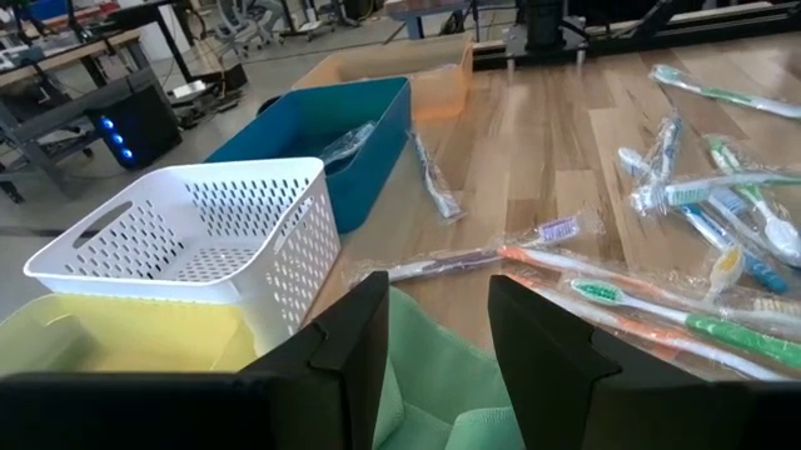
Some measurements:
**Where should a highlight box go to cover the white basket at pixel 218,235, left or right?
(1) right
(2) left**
2

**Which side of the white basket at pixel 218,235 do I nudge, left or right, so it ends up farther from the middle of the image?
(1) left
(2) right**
2

